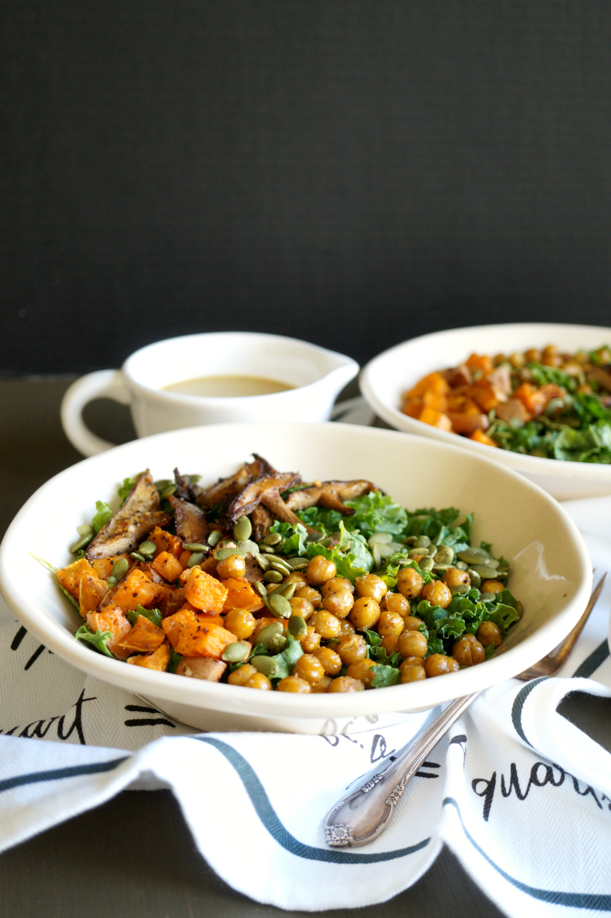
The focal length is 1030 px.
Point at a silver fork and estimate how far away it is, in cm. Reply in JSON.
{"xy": [407, 762], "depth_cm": 39.1}
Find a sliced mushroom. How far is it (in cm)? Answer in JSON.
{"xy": [129, 521], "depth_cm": 46.8}
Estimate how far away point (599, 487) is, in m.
0.528
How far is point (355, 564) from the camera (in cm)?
44.6
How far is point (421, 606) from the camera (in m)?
0.426
